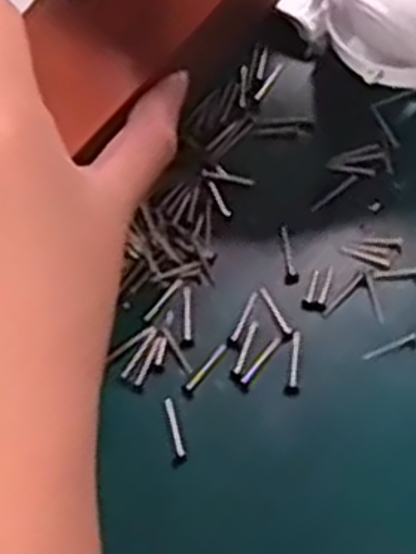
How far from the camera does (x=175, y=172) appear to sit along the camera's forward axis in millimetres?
371

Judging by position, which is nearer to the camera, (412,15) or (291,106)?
(412,15)

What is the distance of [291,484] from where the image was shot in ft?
1.126

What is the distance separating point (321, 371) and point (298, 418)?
1.7 cm

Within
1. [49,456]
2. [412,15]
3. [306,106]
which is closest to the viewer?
[49,456]

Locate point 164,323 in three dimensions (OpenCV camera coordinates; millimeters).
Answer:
(-14, 15, 358)

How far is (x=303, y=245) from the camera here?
36.3 cm

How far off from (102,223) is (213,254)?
85 mm

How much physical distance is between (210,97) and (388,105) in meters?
0.066

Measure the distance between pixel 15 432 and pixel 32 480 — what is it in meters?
0.013

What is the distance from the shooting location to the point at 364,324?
35.5 cm

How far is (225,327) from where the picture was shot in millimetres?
358

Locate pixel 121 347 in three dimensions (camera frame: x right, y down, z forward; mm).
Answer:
(-29, 23, 356)

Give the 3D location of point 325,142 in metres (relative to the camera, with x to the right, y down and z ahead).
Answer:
(0.043, -0.049, 0.373)

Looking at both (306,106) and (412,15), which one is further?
(306,106)

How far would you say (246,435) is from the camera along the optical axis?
1.143ft

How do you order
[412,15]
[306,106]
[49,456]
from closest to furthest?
[49,456], [412,15], [306,106]

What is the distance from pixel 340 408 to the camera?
1.150ft

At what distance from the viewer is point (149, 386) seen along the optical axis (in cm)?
35.3

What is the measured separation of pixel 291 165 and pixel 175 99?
0.072 metres

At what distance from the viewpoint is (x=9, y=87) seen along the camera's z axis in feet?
0.886

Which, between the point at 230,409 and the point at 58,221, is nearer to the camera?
the point at 58,221
